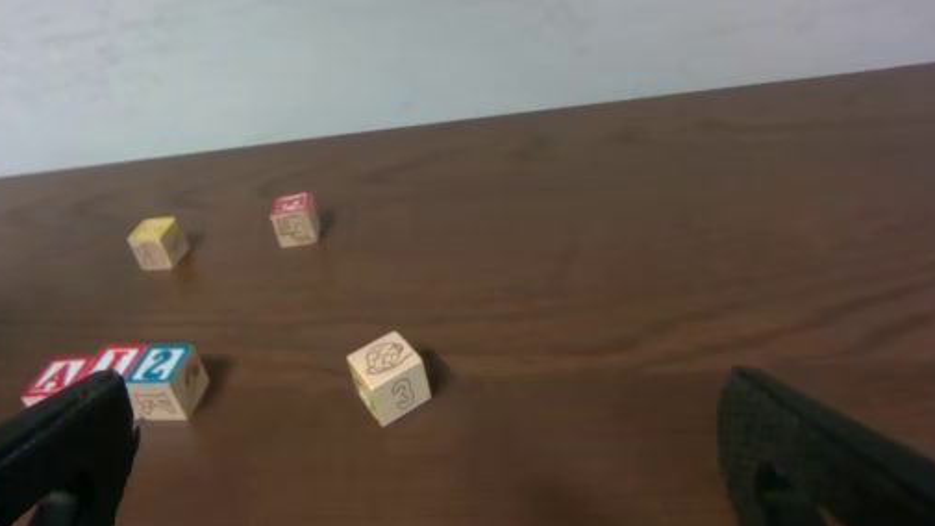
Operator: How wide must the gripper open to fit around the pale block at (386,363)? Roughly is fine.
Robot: 4 centimeters.
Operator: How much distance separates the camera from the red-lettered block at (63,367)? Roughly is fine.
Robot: 35 centimeters.
